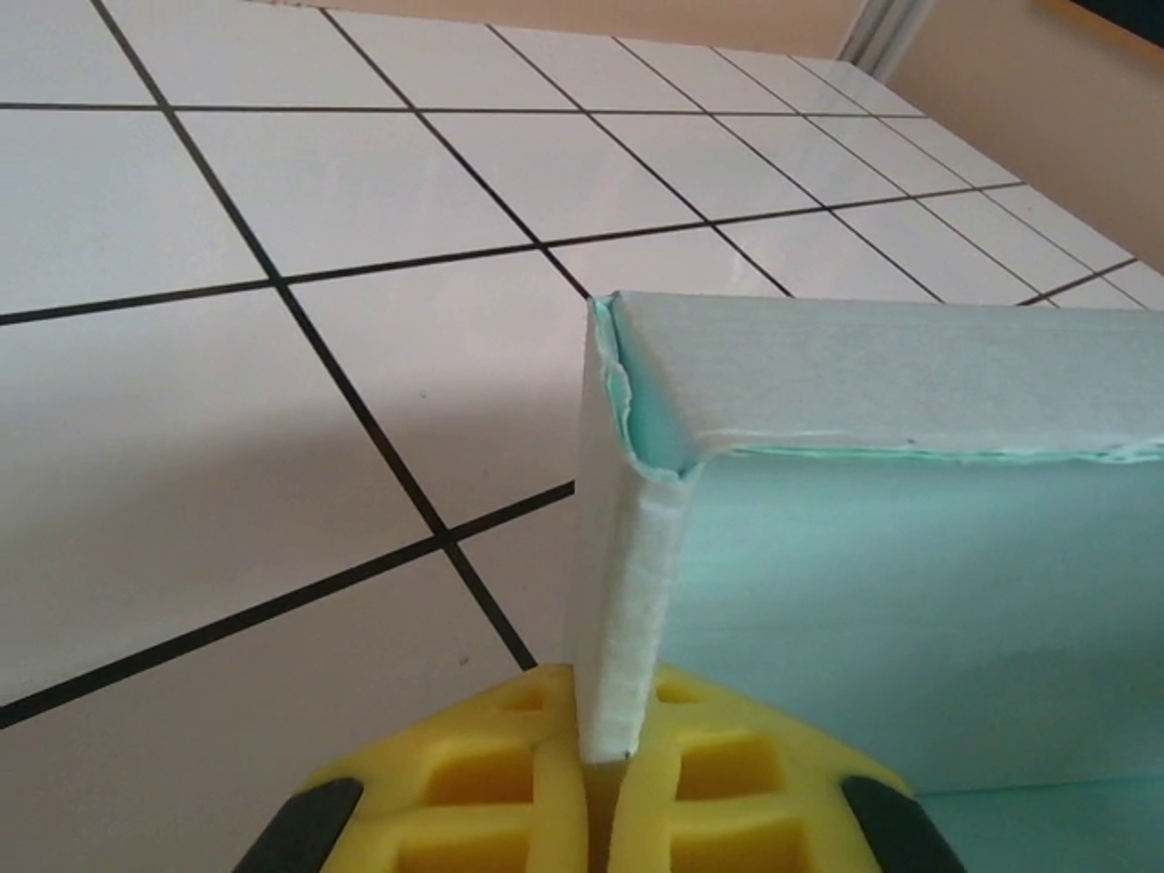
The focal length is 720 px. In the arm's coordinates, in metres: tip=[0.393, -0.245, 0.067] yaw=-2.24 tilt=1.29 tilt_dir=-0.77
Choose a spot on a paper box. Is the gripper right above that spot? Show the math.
Paper box: at (879, 517)
Spot straight below the gripper: (589, 702)
Offset right in the picture ≈ 0.039 m
Offset up in the picture ≈ 0.026 m
Picture right, in the arm's axes = (cos(yaw), sin(yaw)) = (cos(-2.24), sin(-2.24)) = (-0.620, -0.784)
Picture up, in the arm's axes = (-sin(yaw), cos(yaw)) = (0.784, -0.620)
Move = offset right × picture right + offset up × picture up = 0.039 × (-0.620, -0.784) + 0.026 × (0.784, -0.620) = (-0.004, -0.047) m
Target = tip + move = (0.393, -0.245) + (-0.004, -0.047) = (0.389, -0.292) m
Distance to move = √((-0.004)² + (-0.047)²) = 0.047 m
Lined up (within 0.02 m)? 0.047 ≥ 0.02, so no
